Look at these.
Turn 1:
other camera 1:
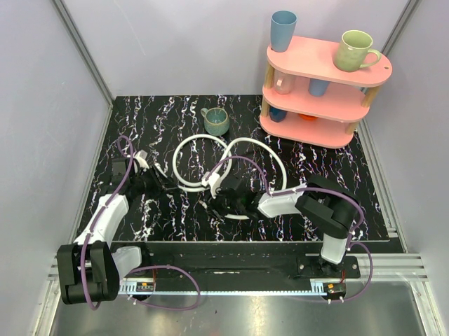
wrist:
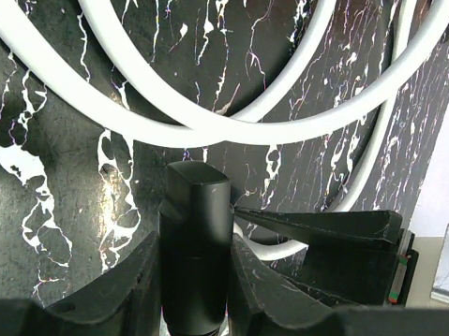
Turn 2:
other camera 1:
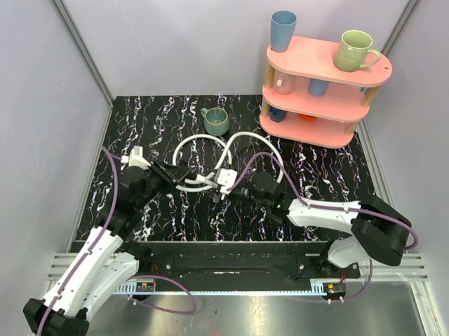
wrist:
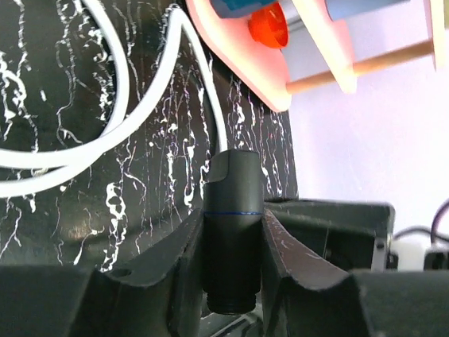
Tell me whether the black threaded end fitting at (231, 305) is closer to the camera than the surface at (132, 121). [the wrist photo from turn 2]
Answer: yes
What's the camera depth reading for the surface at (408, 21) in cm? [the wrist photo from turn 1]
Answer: The range from the camera to the surface at (408, 21) is 45.0 cm.
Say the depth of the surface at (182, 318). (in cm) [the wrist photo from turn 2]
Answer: The surface at (182, 318) appears at a camera distance of 7.6 cm.
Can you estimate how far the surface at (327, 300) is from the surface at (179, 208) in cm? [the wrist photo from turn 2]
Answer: The surface at (179, 208) and the surface at (327, 300) are 41.8 cm apart.
